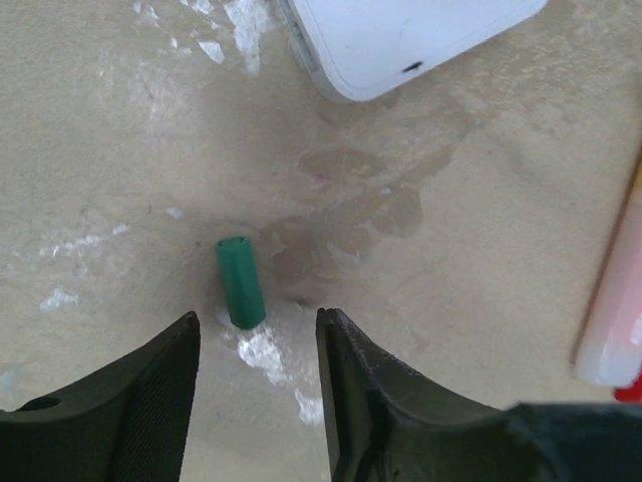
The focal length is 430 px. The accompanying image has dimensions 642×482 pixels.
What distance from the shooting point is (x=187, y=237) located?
0.144 m

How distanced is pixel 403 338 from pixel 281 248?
0.200 feet

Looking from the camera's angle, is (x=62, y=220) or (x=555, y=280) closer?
(x=62, y=220)

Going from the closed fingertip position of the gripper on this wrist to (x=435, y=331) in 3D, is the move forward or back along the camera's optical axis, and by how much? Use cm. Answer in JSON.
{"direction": "forward", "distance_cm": 2.5}

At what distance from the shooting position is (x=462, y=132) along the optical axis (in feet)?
0.499

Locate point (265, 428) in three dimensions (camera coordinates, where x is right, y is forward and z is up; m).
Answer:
(-0.022, 0.170, -0.075)

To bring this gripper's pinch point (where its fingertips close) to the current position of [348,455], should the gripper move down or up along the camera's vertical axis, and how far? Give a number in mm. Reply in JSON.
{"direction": "down", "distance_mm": 23}

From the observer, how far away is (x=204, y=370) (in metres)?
0.159

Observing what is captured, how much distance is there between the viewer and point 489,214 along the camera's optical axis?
162mm

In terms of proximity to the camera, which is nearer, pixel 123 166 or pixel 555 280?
pixel 123 166

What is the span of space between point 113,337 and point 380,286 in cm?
9.9

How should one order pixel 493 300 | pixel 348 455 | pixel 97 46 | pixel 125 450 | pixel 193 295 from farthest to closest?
pixel 493 300 > pixel 193 295 > pixel 97 46 > pixel 348 455 > pixel 125 450

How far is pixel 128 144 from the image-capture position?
0.436 feet

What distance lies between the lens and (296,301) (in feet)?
0.518

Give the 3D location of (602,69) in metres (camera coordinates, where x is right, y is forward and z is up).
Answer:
(0.097, 0.155, 0.059)

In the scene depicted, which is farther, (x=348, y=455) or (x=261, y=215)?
(x=261, y=215)

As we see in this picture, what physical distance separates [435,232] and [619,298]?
0.075 metres

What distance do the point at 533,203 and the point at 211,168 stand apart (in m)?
0.117

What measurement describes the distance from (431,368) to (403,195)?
0.072 meters

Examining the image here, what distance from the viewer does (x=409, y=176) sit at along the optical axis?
0.502 ft

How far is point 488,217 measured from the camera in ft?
0.533

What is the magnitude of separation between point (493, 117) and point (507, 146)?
12 mm

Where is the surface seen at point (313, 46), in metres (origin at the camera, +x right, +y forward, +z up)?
(-0.002, 0.116, 0.052)

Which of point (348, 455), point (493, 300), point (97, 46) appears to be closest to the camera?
point (348, 455)

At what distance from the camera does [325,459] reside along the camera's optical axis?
180 millimetres

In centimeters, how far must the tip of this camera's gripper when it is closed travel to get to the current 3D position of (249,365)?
2.7

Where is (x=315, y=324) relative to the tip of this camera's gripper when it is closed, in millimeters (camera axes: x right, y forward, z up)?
(17, 15, -6)
